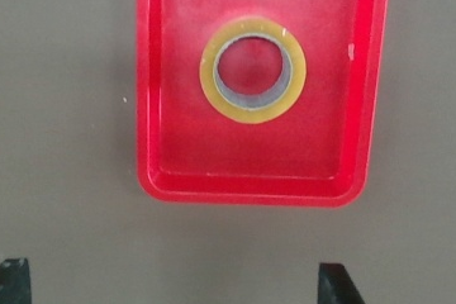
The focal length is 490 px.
gripper has to go left to reach the tray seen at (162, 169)?

Yes

Along the approach vector, what's the offset from the TCP to the tray?

Around 42.5 centimeters forward.

